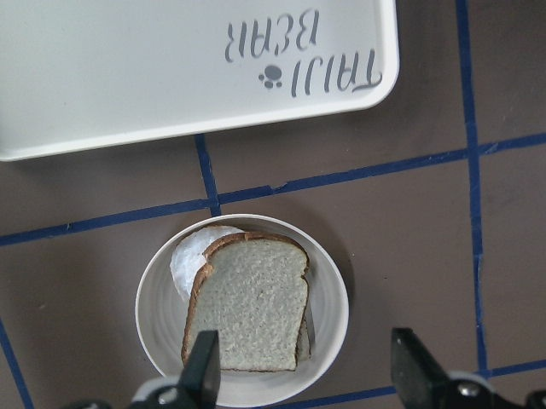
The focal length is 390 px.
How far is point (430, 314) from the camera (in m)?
0.403
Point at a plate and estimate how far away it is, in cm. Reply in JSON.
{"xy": [159, 308], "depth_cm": 38.4}
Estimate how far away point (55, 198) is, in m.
0.367
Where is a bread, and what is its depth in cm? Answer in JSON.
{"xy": [251, 289], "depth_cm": 34.7}
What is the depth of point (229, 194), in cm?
37.0
